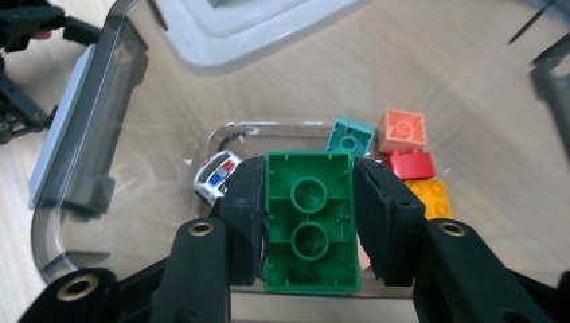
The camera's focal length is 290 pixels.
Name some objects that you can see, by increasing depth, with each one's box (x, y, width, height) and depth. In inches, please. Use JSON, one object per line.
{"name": "clear plastic container", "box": [32, 0, 538, 285], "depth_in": 5.5}
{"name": "white toy police car", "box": [194, 151, 48, 55], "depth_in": 7.8}
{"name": "red toy block", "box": [383, 149, 53, 31], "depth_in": 8.5}
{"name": "yellow toy block", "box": [405, 180, 48, 39], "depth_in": 8.6}
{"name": "teal toy block", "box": [325, 116, 50, 41], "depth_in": 9.1}
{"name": "red toy block", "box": [376, 109, 52, 44], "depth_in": 9.3}

